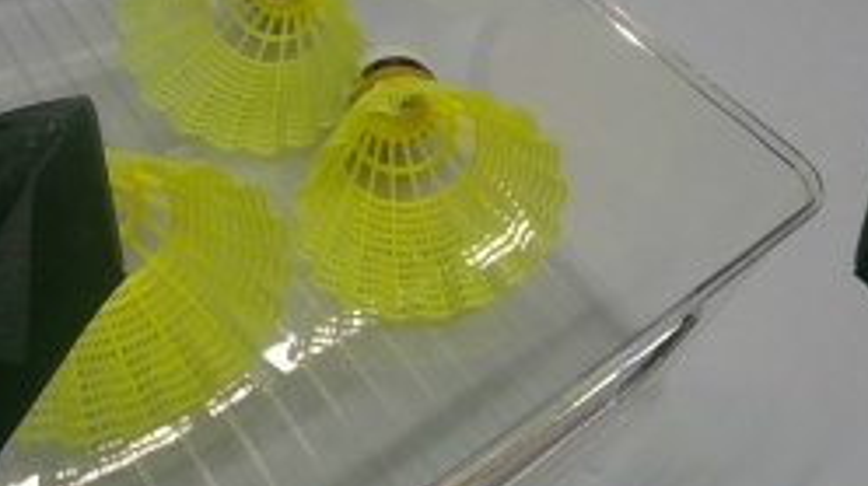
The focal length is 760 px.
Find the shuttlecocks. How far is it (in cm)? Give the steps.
Position in the image: (428, 204)
Opposite edges: (383, 321), (478, 92)
Apparent size = sqrt((478 - 383)**2 + (321 - 92)**2) = 248 px
Physical size ~ 6.4 cm
Distance = focal length * physical size / apparent size = 760 * 6.4 / 248 = 19.6 cm
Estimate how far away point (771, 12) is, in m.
0.335
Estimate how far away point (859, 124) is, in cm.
29.3
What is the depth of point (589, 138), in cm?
26.0
